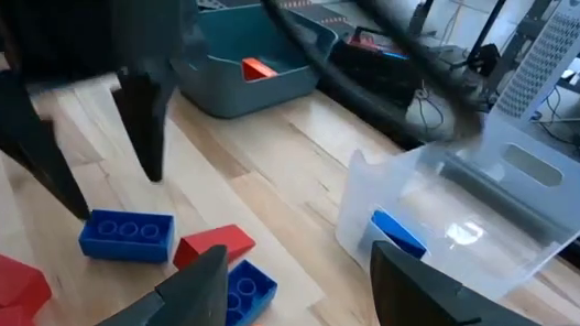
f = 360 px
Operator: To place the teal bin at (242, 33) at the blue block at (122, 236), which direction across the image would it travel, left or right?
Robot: left
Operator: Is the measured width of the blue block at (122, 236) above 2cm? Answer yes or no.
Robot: yes
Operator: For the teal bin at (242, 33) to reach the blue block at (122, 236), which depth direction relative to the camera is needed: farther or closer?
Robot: closer
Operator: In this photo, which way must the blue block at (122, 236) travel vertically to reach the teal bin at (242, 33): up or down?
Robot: up
